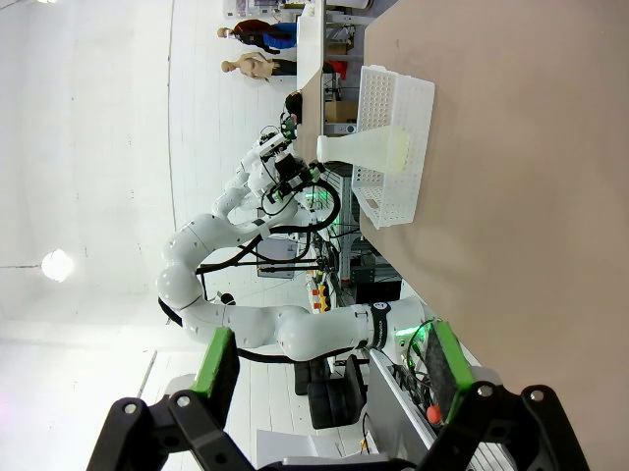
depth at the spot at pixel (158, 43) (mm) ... 3739
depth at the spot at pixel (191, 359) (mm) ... 3638
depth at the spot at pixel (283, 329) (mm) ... 848
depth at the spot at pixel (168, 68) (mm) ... 3886
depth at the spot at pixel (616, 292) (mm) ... 231
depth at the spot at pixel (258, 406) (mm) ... 3059
